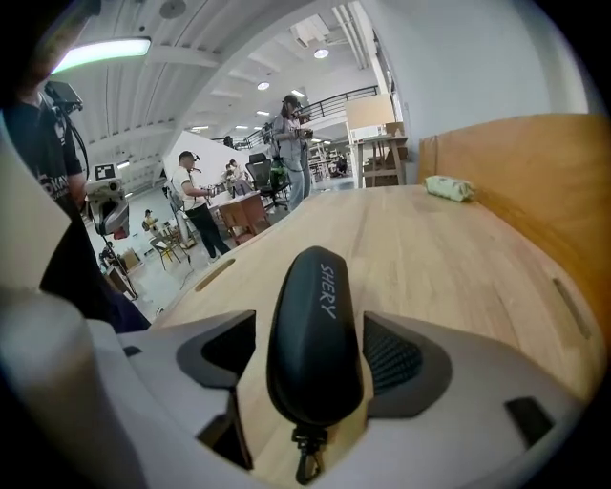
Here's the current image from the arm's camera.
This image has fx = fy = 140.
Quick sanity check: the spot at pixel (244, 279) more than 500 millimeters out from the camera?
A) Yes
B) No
B) No
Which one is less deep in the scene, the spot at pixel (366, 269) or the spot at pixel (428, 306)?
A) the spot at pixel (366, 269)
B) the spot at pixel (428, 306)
B) the spot at pixel (428, 306)
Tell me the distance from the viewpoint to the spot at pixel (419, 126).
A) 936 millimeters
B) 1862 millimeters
A) 936 millimeters
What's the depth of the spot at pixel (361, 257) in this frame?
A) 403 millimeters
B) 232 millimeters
B) 232 millimeters
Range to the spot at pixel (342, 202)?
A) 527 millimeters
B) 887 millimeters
A) 527 millimeters
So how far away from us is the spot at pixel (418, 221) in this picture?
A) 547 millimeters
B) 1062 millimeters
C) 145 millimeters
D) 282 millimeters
D) 282 millimeters
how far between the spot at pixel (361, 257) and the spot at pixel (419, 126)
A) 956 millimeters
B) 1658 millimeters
B) 1658 millimeters
